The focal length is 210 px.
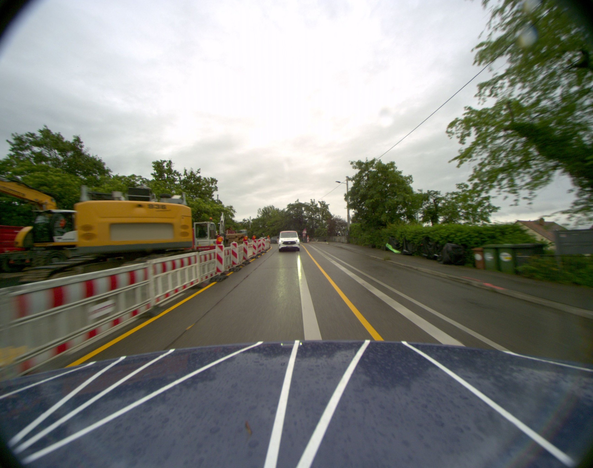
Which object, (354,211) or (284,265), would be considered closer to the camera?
(284,265)

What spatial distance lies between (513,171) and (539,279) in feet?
20.5

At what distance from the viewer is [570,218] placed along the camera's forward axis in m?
8.12

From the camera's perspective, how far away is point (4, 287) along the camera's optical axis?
6293 mm

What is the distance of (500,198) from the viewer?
410 inches

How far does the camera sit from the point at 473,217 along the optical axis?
53.1 ft

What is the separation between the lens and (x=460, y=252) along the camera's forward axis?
29.0ft

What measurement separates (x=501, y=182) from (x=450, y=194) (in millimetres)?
10199

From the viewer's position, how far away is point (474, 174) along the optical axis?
11944mm

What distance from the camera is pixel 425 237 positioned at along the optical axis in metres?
11.3

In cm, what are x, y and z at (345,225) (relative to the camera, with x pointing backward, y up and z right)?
(-3518, 182, 801)

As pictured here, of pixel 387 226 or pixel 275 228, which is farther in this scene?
pixel 275 228

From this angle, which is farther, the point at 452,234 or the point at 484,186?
the point at 484,186

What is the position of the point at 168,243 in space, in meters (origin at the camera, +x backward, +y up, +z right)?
(-6.77, -0.24, -4.20)

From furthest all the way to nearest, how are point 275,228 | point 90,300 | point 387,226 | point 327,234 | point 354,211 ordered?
1. point 275,228
2. point 327,234
3. point 354,211
4. point 387,226
5. point 90,300

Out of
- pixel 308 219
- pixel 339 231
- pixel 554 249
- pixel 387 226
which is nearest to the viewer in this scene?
pixel 554 249

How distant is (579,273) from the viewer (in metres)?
6.13

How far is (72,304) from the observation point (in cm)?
284

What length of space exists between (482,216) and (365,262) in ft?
37.2

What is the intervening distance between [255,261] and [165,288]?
30.9 ft

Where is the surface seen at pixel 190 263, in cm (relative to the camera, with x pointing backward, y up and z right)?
(-613, -79, -317)

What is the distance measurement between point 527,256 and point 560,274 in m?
0.87

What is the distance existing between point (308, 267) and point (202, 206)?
17.2 m
